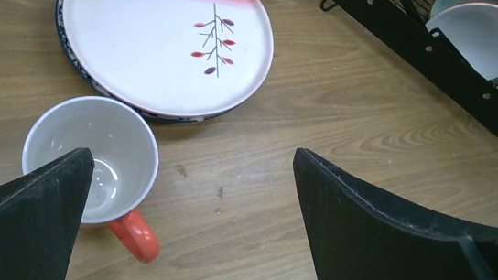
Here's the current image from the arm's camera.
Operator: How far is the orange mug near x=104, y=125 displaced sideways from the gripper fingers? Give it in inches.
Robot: 2.7in to the left.
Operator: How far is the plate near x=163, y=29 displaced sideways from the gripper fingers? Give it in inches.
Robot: 1.4in to the left.
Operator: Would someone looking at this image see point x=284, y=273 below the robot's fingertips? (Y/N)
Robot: Y.
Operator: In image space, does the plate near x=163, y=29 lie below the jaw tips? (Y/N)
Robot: N.
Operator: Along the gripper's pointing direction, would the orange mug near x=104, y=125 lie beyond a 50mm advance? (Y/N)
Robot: Y.
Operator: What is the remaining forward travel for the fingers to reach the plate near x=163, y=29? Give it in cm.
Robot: 20.5cm.
